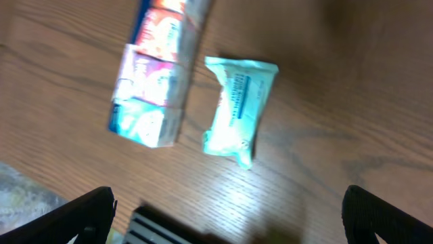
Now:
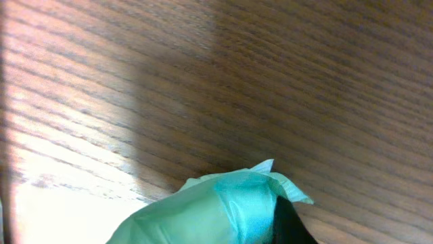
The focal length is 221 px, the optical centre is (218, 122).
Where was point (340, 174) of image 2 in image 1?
[303, 82]
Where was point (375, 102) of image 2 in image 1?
[312, 56]
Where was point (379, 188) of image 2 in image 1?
[319, 89]
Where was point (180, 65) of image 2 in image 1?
[248, 46]
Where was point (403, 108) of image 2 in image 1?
[322, 57]
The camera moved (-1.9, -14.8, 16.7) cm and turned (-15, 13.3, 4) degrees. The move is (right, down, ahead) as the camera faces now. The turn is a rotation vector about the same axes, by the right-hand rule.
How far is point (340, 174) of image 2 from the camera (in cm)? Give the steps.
In image 1: (303, 82)
Lens distortion: small
Without the rotation = (303, 82) rotated by (15, -13.3, -4) degrees = (248, 18)
Shift in y = 18 − 174 = -156 px
Pixels from centre = 18 − 122 = -104 px
Depth = (focal length × move down − pixels from centre × move ahead) ÷ shift = (221 × (-14.8) − (-104) × 16.7) ÷ (-156) = (-3270.8 − (-1736.8)) ÷ (-156) = -1534 ÷ (-156) = 9.8 cm
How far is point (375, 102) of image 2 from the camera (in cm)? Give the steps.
In image 1: (312, 56)
Lens distortion: small
Without the rotation = (312, 56) rotated by (15, -13.3, -4) degrees = (256, -12)
Shift in x = 256 − 375 = -119 px
Pixels from centre = 256 − 218 = 38 px
Depth = (focal length × move right − pixels from centre × move ahead) ÷ shift = (221 × (-1.9) − 38 × 16.7) ÷ (-119) = (-419.9 − 634.6) ÷ (-119) = -1054.5 ÷ (-119) = 8.9 cm
